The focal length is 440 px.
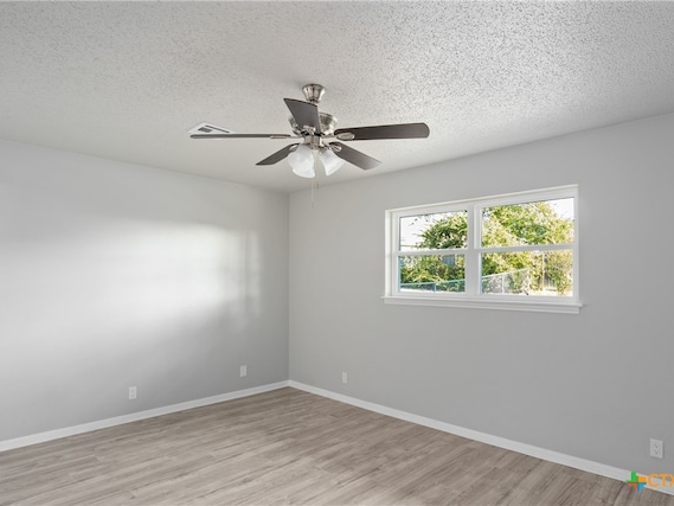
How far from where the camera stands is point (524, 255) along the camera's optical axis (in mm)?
3635

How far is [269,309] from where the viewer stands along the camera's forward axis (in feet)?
18.0

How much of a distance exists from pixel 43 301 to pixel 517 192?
410 centimetres

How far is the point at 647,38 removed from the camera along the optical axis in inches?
77.4

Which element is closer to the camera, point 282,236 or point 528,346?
point 528,346

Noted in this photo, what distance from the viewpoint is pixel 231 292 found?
5.12m

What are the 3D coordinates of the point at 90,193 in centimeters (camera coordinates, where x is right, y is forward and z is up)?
(-227, 408, 55)

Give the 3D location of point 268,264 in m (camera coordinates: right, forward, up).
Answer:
(-0.86, 5.51, -0.15)

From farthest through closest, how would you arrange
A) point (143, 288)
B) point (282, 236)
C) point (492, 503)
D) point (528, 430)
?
point (282, 236) > point (143, 288) > point (528, 430) > point (492, 503)

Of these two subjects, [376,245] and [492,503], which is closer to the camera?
[492,503]

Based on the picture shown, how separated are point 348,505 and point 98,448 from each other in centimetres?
218

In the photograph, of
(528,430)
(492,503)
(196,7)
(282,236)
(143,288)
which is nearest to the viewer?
(196,7)

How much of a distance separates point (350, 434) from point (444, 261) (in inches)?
71.9

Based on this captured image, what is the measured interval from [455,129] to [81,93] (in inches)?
98.2

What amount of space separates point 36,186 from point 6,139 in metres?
0.41

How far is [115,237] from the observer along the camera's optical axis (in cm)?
423

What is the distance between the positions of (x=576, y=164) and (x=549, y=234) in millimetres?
577

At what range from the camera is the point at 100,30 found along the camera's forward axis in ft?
6.54

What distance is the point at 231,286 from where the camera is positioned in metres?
5.12

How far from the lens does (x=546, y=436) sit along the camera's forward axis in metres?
3.33

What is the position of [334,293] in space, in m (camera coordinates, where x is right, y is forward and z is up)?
(-0.03, 5.12, -0.47)

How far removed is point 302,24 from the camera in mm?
1911
